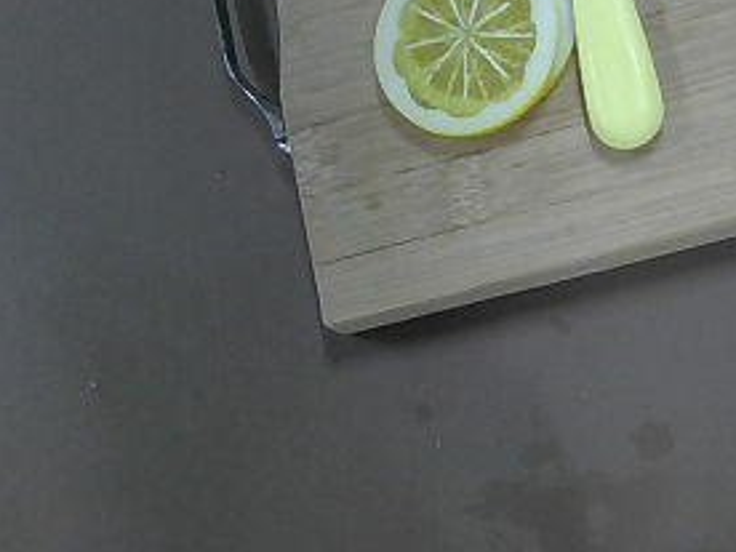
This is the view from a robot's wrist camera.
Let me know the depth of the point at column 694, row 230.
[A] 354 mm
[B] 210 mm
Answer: A
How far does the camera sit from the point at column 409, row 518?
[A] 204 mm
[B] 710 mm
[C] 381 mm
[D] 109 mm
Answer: C
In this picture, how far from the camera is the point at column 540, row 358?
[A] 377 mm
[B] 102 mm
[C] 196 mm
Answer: A
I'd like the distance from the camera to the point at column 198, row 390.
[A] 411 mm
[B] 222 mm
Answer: A
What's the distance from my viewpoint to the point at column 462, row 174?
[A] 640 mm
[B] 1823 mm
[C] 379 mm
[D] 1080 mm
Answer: C
